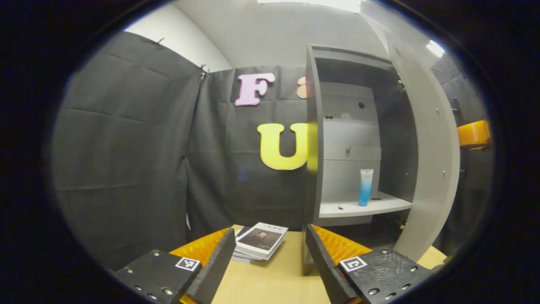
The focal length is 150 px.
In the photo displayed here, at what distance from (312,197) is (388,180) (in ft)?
1.37

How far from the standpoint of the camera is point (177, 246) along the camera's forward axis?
2.128ft

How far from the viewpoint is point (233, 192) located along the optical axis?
2.900ft

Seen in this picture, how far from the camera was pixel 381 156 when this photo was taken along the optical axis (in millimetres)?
582

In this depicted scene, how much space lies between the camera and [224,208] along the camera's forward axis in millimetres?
901

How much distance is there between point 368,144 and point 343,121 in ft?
0.59

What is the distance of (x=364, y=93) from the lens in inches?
24.95

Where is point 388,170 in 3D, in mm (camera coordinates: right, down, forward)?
(537, 85, 506)

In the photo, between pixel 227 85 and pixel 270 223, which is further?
pixel 227 85

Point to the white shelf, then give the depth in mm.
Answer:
(368,207), 370 mm

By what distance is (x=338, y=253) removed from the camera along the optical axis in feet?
0.25

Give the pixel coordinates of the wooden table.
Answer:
(271, 287)

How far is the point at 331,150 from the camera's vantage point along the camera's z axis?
0.64 meters

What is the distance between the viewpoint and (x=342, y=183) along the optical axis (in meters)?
0.62

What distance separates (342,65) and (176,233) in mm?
1375

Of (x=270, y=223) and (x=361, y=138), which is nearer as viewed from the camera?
(x=361, y=138)

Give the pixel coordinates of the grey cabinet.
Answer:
(314,143)

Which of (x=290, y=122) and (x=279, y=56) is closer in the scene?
(x=290, y=122)

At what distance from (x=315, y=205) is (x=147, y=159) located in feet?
2.89

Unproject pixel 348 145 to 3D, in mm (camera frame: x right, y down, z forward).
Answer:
(370, -38, 631)
